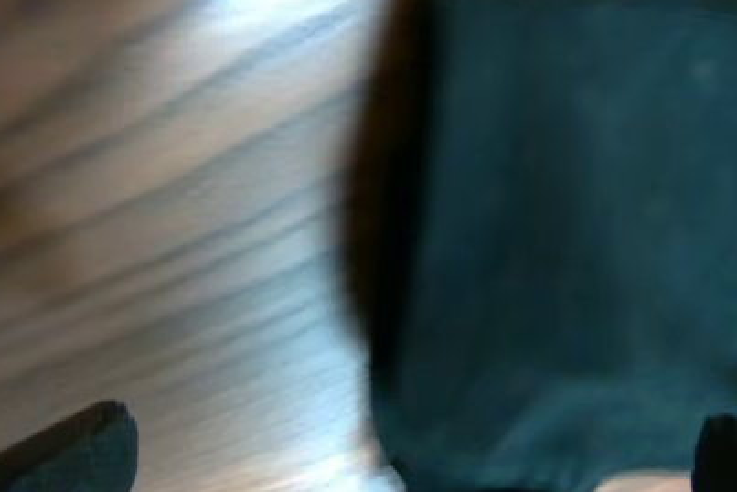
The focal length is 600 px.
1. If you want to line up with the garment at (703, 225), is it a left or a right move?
right
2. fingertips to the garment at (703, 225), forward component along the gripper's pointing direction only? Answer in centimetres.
7.2
